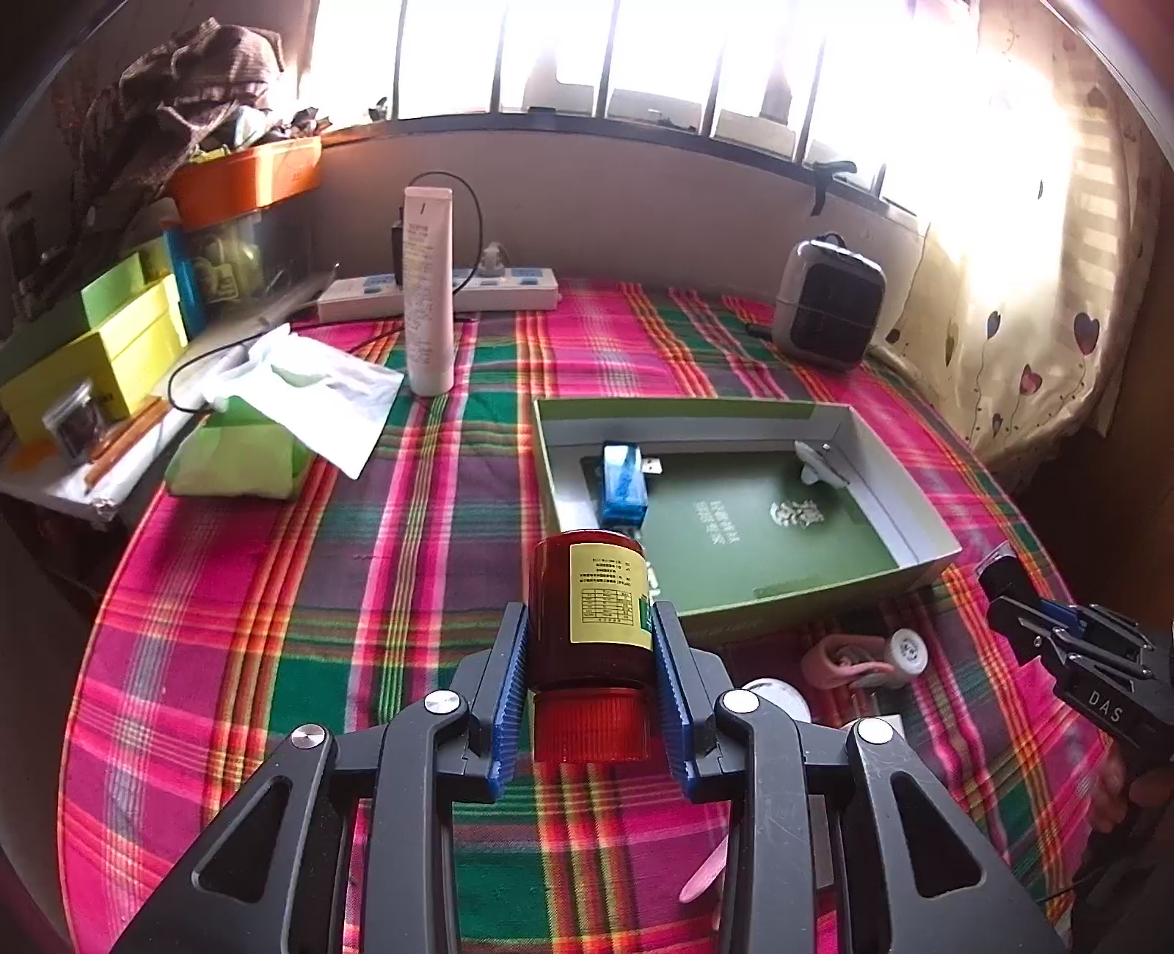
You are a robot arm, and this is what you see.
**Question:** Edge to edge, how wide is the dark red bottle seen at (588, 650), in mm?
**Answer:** 29 millimeters

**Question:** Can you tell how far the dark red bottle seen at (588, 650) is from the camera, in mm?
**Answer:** 95 millimeters

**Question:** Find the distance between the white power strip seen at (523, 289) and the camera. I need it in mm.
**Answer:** 419 millimeters

